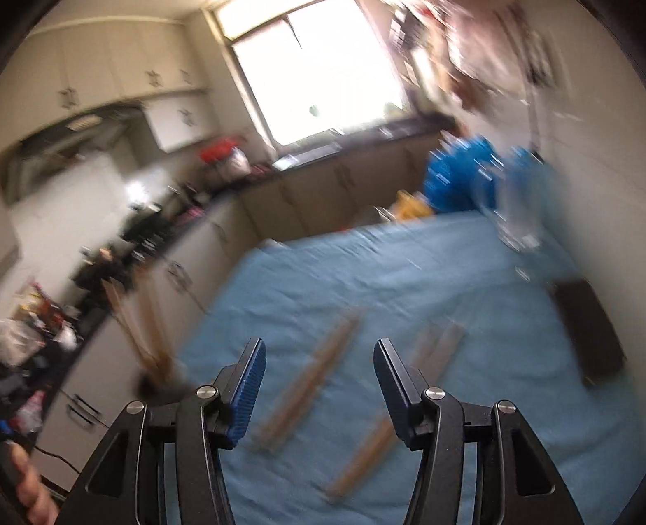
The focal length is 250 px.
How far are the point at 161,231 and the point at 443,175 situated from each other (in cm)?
138.0

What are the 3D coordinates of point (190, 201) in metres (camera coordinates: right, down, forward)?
(-0.994, -0.473, 1.685)

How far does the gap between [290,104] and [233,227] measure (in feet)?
3.755

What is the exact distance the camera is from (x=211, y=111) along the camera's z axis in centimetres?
173.5

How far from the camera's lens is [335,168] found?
4.546 feet

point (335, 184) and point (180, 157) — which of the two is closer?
point (335, 184)

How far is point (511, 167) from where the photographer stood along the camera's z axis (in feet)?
0.961

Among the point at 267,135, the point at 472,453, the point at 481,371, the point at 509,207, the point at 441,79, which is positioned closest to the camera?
the point at 472,453

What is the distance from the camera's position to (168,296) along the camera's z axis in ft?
3.270

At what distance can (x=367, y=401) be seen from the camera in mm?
241

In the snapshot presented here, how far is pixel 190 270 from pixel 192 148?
133.1cm

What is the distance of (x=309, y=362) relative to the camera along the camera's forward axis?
1.023 ft

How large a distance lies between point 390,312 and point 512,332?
0.566 ft

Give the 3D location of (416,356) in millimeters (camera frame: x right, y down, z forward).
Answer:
(109, 108, 267)

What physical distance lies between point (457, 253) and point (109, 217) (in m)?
1.763

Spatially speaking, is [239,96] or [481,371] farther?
[239,96]

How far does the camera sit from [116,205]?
1205mm

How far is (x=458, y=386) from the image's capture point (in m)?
0.214

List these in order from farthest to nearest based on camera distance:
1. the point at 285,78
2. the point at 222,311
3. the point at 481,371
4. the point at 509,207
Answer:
1. the point at 285,78
2. the point at 222,311
3. the point at 509,207
4. the point at 481,371

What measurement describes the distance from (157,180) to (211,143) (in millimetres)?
668

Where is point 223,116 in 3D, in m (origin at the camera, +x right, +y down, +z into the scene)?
(-0.843, -1.276, 1.800)

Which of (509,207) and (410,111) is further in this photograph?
(410,111)

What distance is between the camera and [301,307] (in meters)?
0.414
